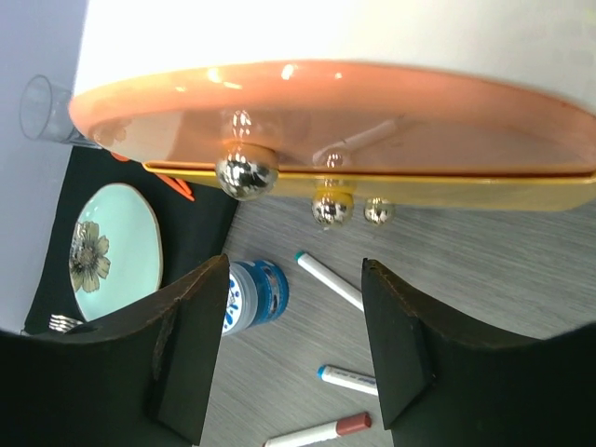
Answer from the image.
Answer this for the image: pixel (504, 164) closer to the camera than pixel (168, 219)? Yep.
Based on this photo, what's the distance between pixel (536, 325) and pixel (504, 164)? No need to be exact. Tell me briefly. The distance separating pixel (536, 325) and pixel (504, 164) is roughly 20 cm.
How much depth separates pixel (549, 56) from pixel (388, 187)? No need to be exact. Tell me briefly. Behind pixel (549, 56), at a greater camera distance, sits pixel (388, 187), by 8 cm.
